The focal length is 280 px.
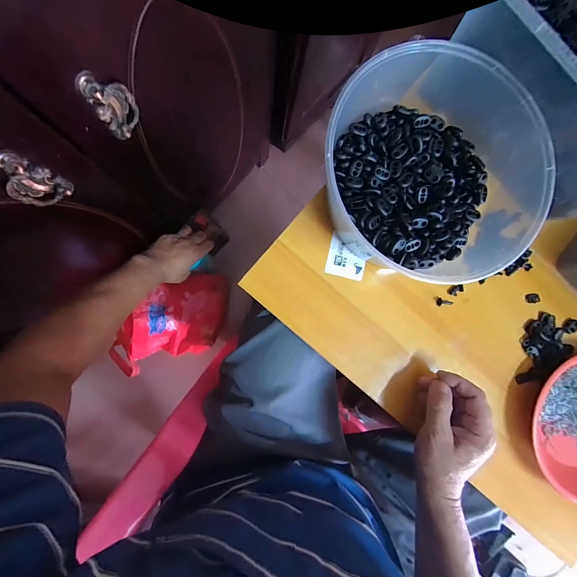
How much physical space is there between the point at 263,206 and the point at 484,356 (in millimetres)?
688

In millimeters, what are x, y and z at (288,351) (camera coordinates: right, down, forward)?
(0, 83, 365)

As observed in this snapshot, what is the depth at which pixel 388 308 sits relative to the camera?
1.180ft

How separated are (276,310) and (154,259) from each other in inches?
10.33

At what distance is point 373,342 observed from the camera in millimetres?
354

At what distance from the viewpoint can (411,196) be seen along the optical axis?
333 millimetres

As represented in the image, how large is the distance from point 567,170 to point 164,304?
2.323 feet

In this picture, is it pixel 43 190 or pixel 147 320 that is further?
pixel 147 320

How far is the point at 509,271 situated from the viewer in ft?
1.228

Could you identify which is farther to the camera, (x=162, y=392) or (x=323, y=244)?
(x=162, y=392)

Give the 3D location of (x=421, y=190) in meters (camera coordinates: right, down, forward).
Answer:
(0.158, -0.116, 0.330)

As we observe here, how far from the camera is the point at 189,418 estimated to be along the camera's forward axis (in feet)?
1.196

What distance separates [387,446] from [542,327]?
0.944 feet

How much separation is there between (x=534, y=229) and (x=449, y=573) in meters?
0.366

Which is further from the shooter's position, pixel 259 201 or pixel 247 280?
pixel 259 201

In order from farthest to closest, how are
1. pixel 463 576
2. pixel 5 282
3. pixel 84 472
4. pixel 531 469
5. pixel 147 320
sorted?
pixel 84 472 > pixel 147 320 > pixel 5 282 > pixel 531 469 > pixel 463 576

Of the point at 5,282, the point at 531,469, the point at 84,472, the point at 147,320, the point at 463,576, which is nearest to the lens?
the point at 463,576

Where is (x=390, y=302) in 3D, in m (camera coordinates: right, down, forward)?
(0.132, 0.018, 0.361)

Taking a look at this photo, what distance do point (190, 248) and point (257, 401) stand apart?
0.303 metres

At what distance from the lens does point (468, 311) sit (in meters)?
0.370

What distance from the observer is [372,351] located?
1.161 feet

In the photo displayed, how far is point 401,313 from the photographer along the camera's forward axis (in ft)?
1.184

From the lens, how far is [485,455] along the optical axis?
0.952 feet
